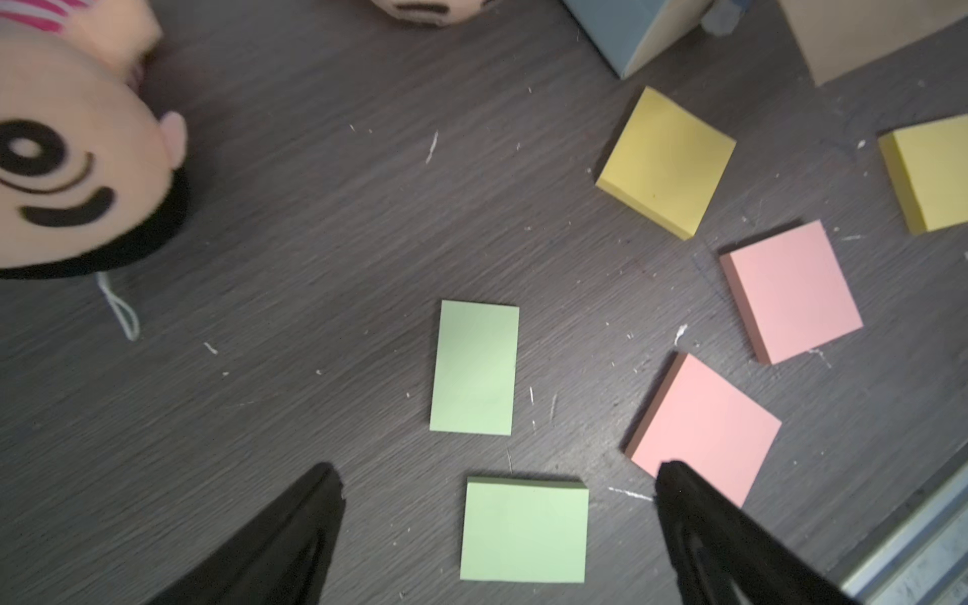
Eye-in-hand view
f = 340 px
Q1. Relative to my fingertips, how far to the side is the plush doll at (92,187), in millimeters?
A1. Left: 186 mm.

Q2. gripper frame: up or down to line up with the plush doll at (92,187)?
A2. Up.

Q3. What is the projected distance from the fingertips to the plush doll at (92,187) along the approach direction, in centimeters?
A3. 9.9 cm.

